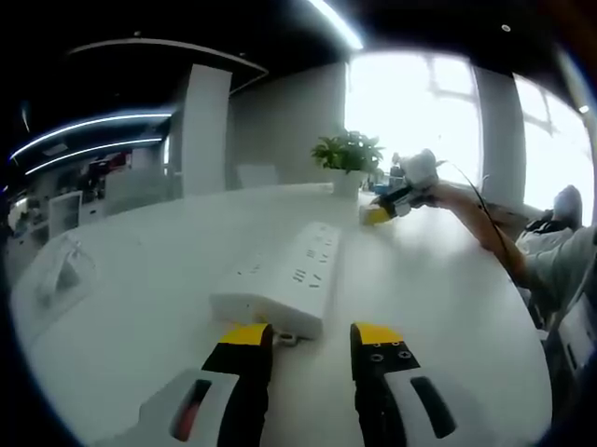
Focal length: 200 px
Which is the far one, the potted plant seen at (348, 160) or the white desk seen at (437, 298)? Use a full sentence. Ranking the potted plant seen at (348, 160) and the white desk seen at (437, 298) by depth, the farther comes out as the potted plant.
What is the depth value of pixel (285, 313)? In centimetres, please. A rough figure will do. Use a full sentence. The camera is separated from pixel (285, 313) by 12 centimeters.
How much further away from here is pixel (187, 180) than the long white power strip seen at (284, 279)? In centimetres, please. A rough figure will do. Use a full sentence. Pixel (187, 180) sits deeper in the scene than the long white power strip seen at (284, 279), by 202 centimeters.
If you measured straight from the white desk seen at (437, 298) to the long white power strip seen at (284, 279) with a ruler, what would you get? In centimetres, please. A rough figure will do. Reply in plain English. Straight-line distance, the white desk seen at (437, 298) to the long white power strip seen at (284, 279): 17 centimeters.
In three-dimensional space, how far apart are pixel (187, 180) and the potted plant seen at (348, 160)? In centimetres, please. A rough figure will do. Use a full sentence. In the real scene, pixel (187, 180) and the potted plant seen at (348, 160) are separated by 220 centimeters, point to point.
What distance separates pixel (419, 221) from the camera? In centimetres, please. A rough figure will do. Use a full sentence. The distance between the lens and pixel (419, 221) is 51 centimeters.
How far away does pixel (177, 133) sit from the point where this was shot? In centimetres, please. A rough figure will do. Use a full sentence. The camera sees pixel (177, 133) at a depth of 197 centimeters.
